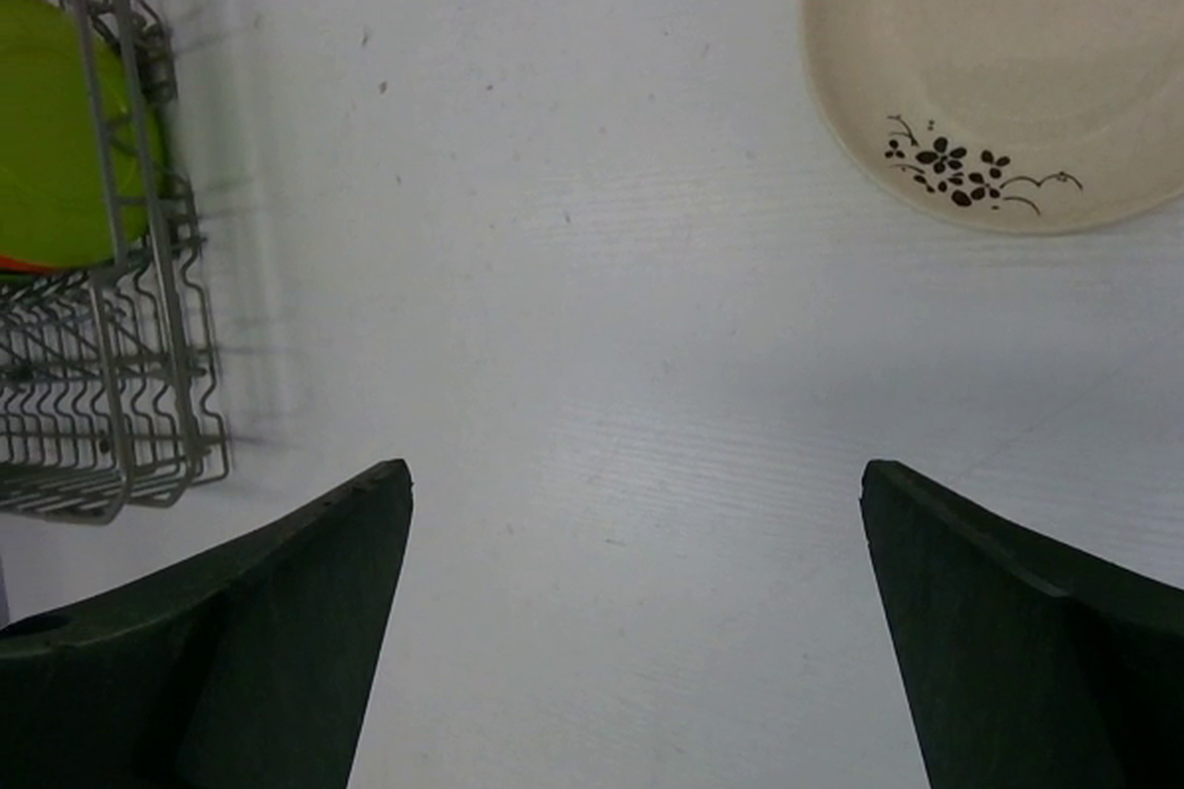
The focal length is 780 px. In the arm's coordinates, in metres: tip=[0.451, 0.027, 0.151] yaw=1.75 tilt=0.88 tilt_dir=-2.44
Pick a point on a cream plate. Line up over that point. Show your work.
Cream plate: pixel (1048, 38)
Going straight down, the gripper lands at: (862, 379)
Offset right in the image ≈ 0.059 m
Offset up in the image ≈ 0.110 m
Image right, in the arm's axes = (cos(yaw), sin(yaw)) = (cos(1.75), sin(1.75)) = (-0.178, 0.984)
Image up, in the arm's axes = (-sin(yaw), cos(yaw)) = (-0.984, -0.178)
Move = offset right × image right + offset up × image up = 0.059 × (-0.178, 0.984) + 0.110 × (-0.984, -0.178) = (-0.119, 0.038) m
Target = tip + move = (0.451, 0.027) + (-0.119, 0.038) = (0.332, 0.065) m
Distance to move = √((-0.119)² + 0.038²) = 0.125 m
Already lined up (within 0.02 m)? 0.125 ≥ 0.02, so no
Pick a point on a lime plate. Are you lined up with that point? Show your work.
Lime plate: pixel (58, 155)
Going straight down, the gripper lands at: (862, 379)
Offset right in the image ≈ -0.419 m
Offset up in the image ≈ 0.109 m
Image right, in the arm's axes = (cos(yaw), sin(yaw)) = (cos(1.75), sin(1.75)) = (-0.178, 0.984)
Image up, in the arm's axes = (-sin(yaw), cos(yaw)) = (-0.984, -0.178)
Move = offset right × image right + offset up × image up = -0.419 × (-0.178, 0.984) + 0.109 × (-0.984, -0.178) = (-0.033, -0.432) m
Target = tip + move = (0.451, 0.027) + (-0.033, -0.432) = (0.418, -0.405) m
Distance to move = √((-0.033)² + (-0.432)²) = 0.433 m
Lined up (within 0.02 m)? 0.433 ≥ 0.02, so no
